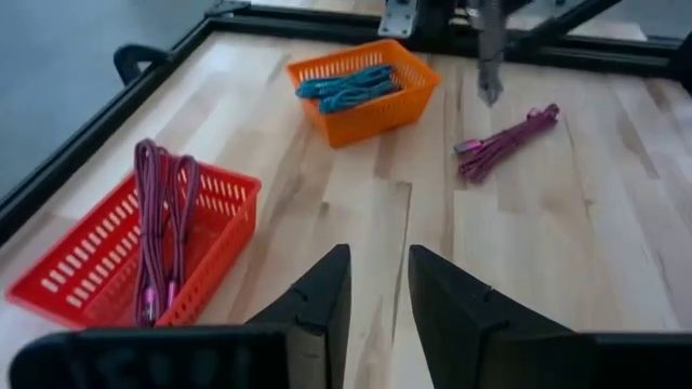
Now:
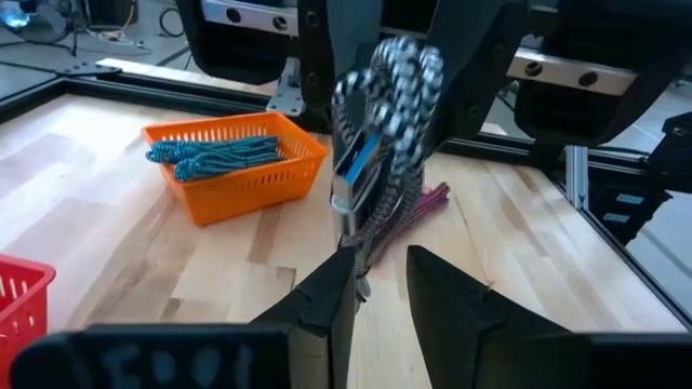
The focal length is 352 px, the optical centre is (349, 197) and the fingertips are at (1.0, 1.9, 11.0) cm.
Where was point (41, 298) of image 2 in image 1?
[254, 201]
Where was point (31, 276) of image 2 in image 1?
[248, 185]
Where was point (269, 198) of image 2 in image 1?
[389, 123]
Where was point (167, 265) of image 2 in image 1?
[315, 178]
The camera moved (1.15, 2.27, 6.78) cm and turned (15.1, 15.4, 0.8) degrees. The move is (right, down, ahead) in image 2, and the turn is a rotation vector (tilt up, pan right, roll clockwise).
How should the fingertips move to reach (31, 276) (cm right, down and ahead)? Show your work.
Match in image 1: (248, 185)
Lens distortion: small
Corrected for the turn = (248, 185) rotated by (-15.1, -15.4, -0.8) degrees = (129, 287)
Shift in x = 129 - 31 = 98 px
Pixels from centre = 129 - 349 = -220 px
Depth = (focal length · move right - pixels from centre · move ahead) / shift = (352 · 1.15 - (-220) · 6.78) / 98 = (404.8 - (-1491.6)) / 98 = 1896.4 / 98 = 19.4 cm
Right of the camera ≈ -17.8 cm
Down from the camera ≈ 4.4 cm
Offset = (right, down, depth) - fingertips = (-17.8, 4.4, 19.4) - (1.0, 1.9, 11.0) = (-18.8, 2.5, 8.4) cm
Would the fingertips close on that exact spot? no
